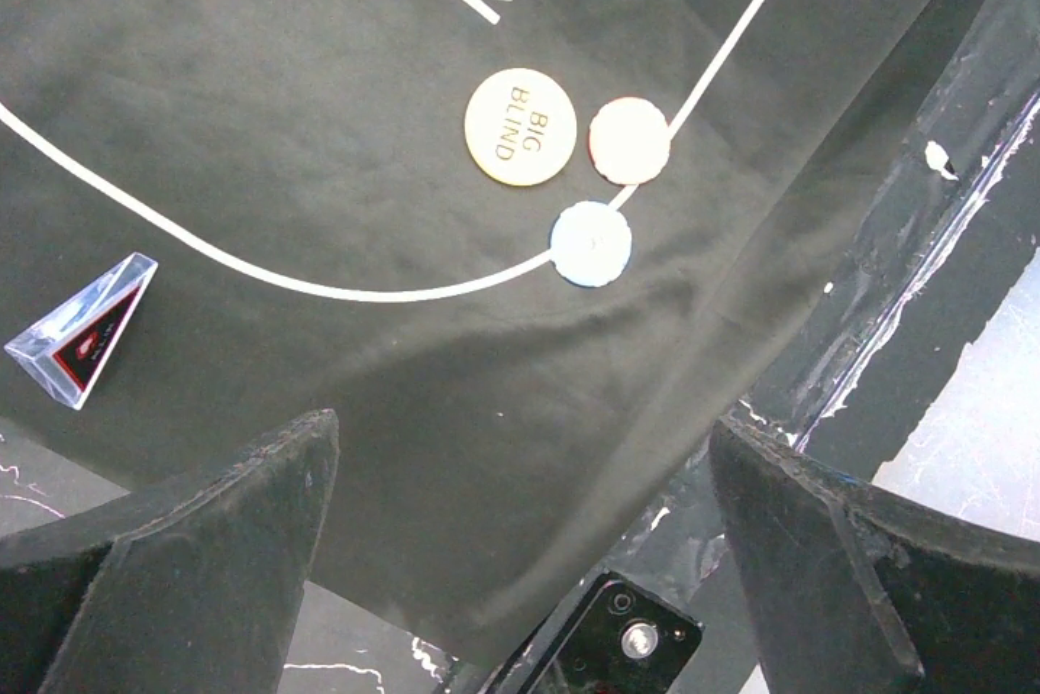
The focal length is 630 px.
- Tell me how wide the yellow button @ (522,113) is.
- 5.0 cm
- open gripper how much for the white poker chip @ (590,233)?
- 3.9 cm
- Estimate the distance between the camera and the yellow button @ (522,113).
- 28.0 cm
